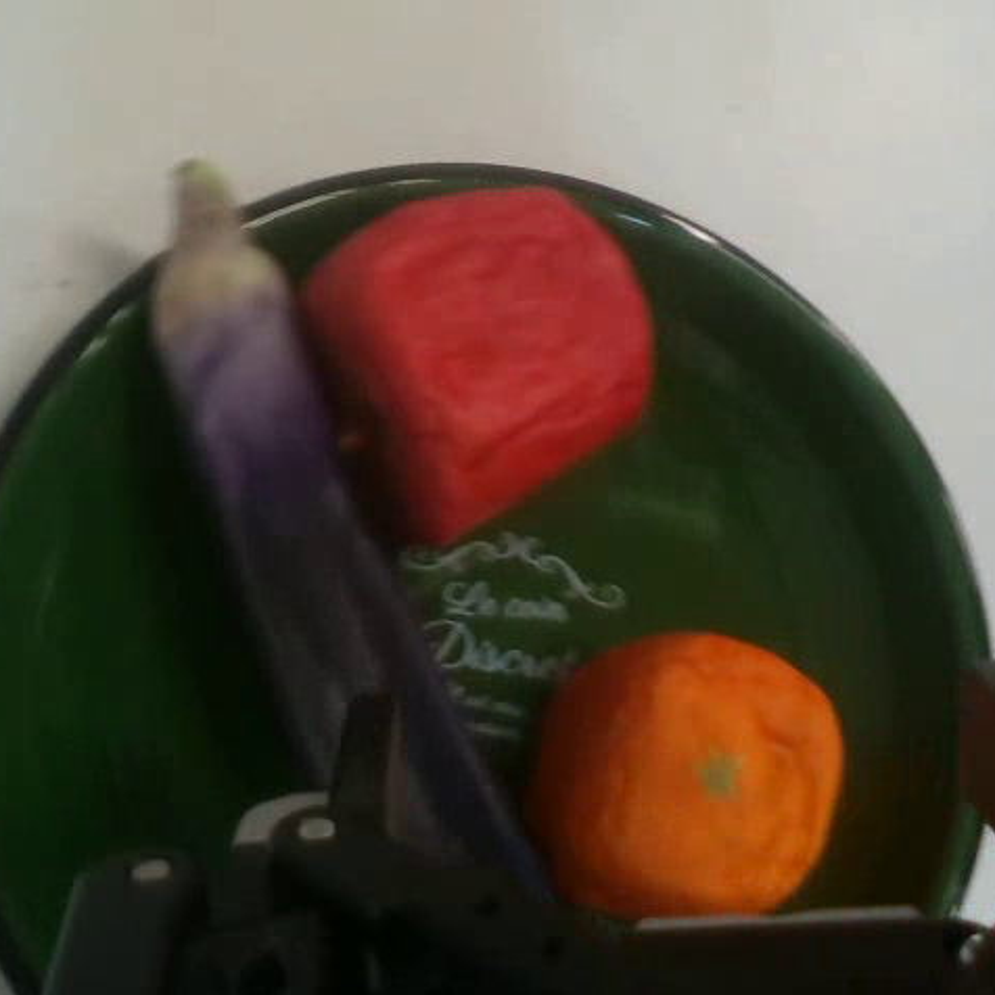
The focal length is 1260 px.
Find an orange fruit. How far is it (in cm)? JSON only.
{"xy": [688, 776], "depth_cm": 24.4}
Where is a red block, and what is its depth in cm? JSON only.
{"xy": [486, 345], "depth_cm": 24.5}
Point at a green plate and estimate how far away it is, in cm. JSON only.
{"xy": [860, 523], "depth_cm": 29.9}
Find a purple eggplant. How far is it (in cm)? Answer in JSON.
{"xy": [264, 448], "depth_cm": 25.2}
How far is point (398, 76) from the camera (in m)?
0.325
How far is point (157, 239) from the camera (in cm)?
30.1
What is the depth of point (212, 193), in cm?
25.9
